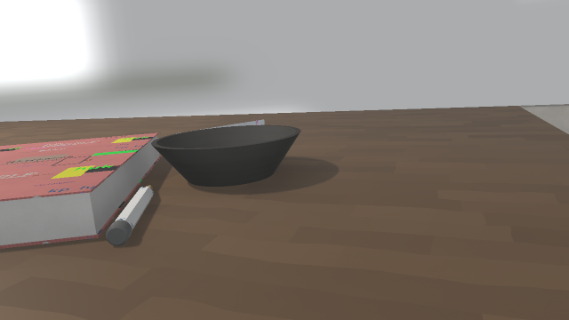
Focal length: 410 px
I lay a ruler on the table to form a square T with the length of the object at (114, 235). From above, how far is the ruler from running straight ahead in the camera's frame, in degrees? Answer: around 82 deg
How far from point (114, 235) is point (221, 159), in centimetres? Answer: around 9.3cm
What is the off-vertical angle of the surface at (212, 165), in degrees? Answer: around 36 deg
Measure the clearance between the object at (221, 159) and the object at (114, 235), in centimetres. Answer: around 2.1cm
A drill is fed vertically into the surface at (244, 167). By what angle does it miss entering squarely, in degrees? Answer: around 54 deg
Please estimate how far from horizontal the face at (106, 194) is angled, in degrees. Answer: around 90 deg
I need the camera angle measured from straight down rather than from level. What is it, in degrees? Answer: around 78 deg
